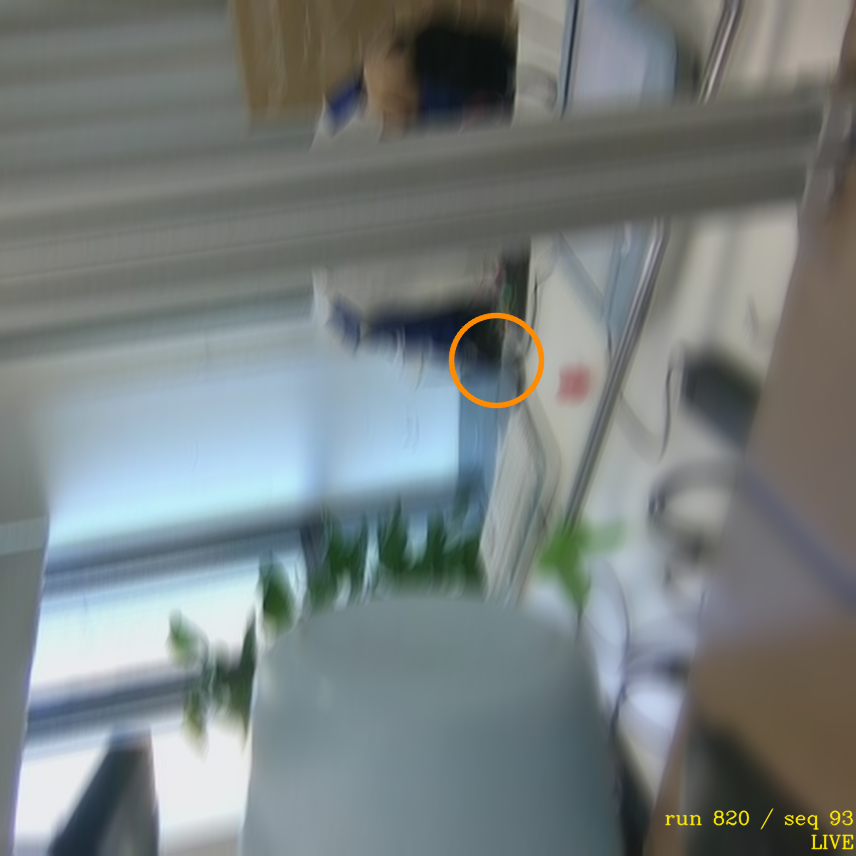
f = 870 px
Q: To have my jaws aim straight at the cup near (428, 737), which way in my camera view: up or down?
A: In the wrist camera image, pointing straight at the cup near (428, 737) requires the gripper to move up.
